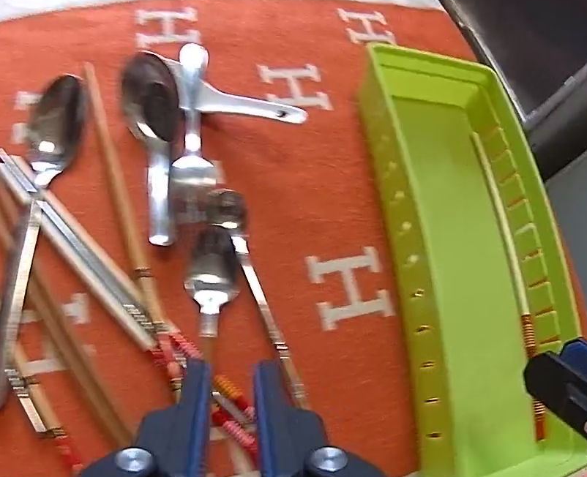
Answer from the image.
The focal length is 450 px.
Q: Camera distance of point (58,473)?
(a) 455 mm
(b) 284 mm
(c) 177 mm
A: (c) 177 mm
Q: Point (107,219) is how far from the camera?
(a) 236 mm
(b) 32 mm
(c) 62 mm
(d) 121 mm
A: (a) 236 mm
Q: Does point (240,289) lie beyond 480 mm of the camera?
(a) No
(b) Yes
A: (a) No
